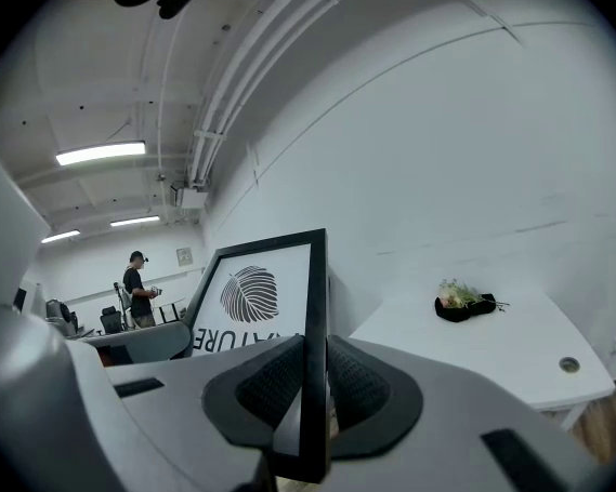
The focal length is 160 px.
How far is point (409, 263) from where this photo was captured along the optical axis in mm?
821

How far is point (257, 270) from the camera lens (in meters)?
0.154

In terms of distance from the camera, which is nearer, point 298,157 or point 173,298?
point 298,157

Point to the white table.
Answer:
(509,338)

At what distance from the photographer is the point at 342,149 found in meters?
1.031

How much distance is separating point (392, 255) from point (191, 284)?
5.958 m

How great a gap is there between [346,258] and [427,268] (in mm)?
529

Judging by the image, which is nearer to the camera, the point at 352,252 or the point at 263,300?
the point at 263,300

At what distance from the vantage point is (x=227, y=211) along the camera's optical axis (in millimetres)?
2860

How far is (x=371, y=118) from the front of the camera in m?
0.839

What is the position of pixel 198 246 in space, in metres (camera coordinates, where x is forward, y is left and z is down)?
(5.080, 3.745, -0.038)

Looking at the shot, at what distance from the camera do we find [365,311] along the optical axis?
3.508 ft

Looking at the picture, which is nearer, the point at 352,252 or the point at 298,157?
the point at 352,252

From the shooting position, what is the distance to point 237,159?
2.305m

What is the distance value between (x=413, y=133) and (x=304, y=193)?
0.898 meters

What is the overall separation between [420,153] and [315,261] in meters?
0.942

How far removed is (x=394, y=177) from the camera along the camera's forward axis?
820mm

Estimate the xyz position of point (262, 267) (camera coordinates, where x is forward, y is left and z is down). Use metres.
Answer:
(0.155, 0.044, 0.021)
